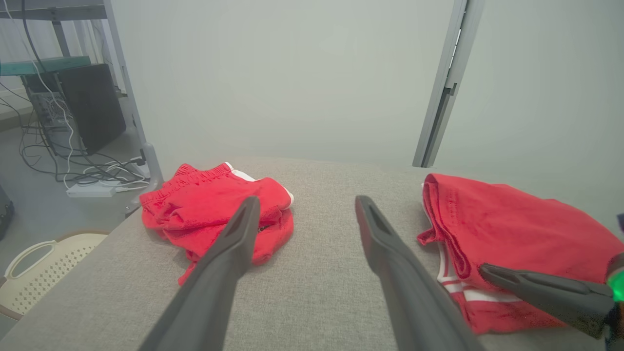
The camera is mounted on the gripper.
Operator: At what distance from the camera does the crumpled garment at (x=209, y=205) appear, in centimetres?
Robot: 24.9 centimetres
Operator: Quick one: the spot at (x=69, y=257) or the spot at (x=164, y=161), which is farther out from the camera?
Robot: the spot at (x=164, y=161)
Operator: How far from the camera would you say the spot at (x=371, y=13) is, in centimetres?
Robot: 62.9 centimetres
